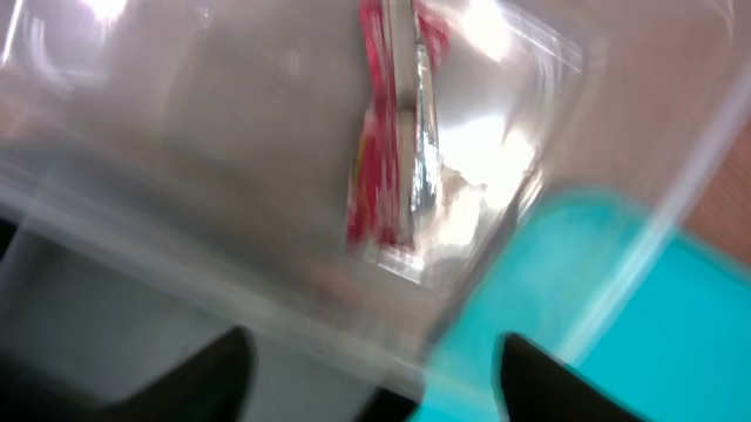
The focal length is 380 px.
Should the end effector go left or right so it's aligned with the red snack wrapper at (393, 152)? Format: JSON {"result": "right"}
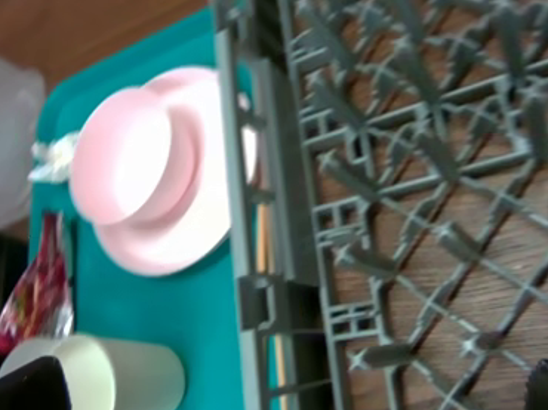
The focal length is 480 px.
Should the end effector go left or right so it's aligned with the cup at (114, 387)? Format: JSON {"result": "left"}
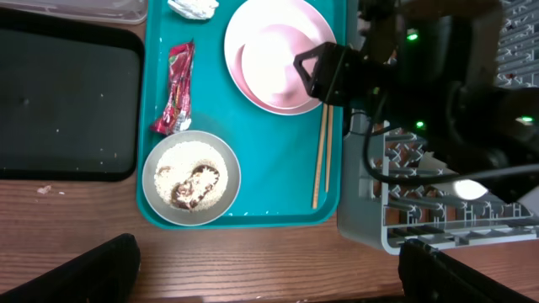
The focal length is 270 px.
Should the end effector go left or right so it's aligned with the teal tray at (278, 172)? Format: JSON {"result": "right"}
